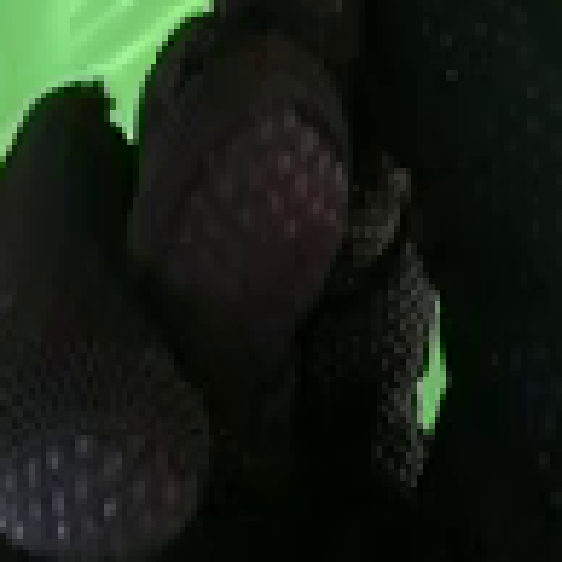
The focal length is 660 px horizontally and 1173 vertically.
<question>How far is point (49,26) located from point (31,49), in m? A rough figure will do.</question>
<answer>Around 0.04 metres</answer>
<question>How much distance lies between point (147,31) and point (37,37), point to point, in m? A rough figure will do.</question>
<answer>Around 0.21 metres</answer>
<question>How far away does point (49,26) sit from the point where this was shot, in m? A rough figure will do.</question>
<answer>Around 1.14 metres</answer>
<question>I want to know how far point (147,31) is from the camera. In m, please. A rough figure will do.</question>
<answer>Around 1.16 metres</answer>
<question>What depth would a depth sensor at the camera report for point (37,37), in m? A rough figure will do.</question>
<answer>Around 1.14 metres</answer>
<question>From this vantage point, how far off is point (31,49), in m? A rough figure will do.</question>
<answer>Around 1.15 metres</answer>
